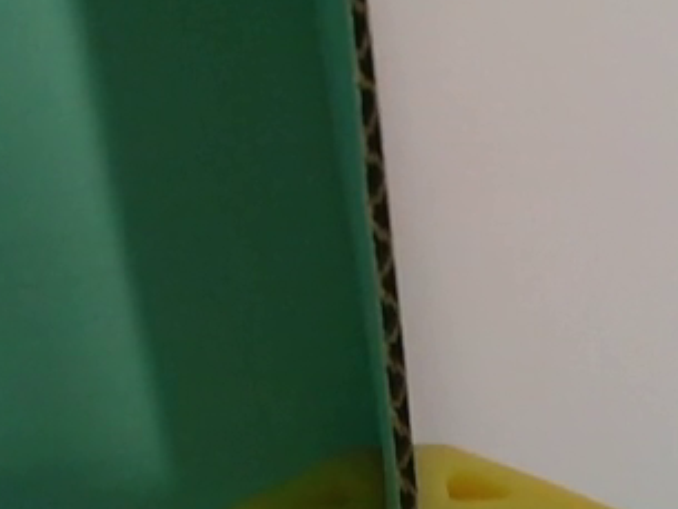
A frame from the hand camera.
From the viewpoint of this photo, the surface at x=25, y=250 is 0.086 metres away.
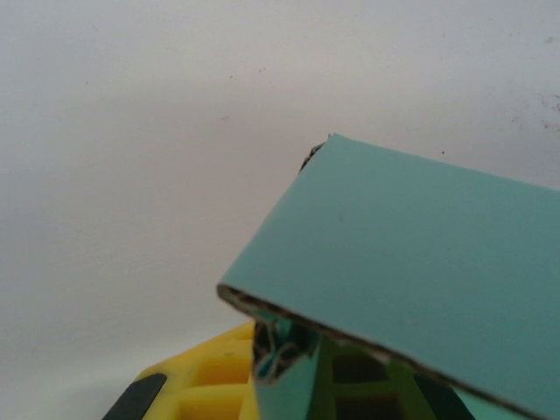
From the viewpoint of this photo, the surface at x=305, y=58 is 0.186 metres away.
